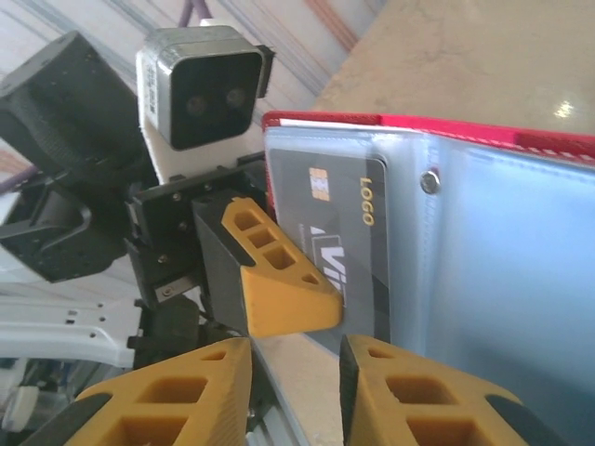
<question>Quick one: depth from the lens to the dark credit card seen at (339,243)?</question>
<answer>5.0 in</answer>
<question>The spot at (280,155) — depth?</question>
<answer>5.4 in</answer>
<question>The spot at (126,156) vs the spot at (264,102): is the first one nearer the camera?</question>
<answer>yep</answer>
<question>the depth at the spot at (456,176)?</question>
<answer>3.5 in</answer>
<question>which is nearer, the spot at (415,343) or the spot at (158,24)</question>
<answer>the spot at (415,343)</answer>
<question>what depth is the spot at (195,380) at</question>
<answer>2.8 in</answer>
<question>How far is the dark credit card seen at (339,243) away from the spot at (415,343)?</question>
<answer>1.6 in</answer>
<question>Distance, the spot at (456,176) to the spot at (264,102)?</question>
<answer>25.6 in</answer>
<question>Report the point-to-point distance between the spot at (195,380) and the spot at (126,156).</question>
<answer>6.9 in</answer>
